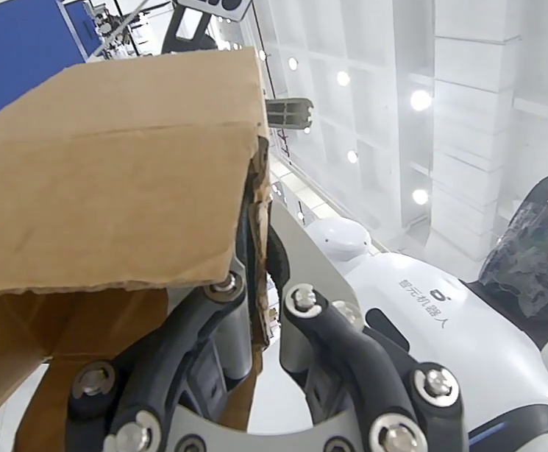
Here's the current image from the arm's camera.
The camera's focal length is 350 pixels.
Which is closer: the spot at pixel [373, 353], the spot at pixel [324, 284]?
The spot at pixel [373, 353] is nearer the lens.
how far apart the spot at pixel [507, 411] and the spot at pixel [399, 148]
Straight line: 5.33 m.
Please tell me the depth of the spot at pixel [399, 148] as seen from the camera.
It's roughly 5.26 m from the lens.
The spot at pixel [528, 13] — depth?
That's 3.59 m.
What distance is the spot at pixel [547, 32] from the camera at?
Depth: 3.51 m.
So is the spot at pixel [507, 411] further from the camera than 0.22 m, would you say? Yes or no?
yes
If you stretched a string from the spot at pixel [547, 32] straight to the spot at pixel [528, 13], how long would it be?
approx 0.29 m
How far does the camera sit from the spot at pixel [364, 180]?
I'd say 6.40 m.
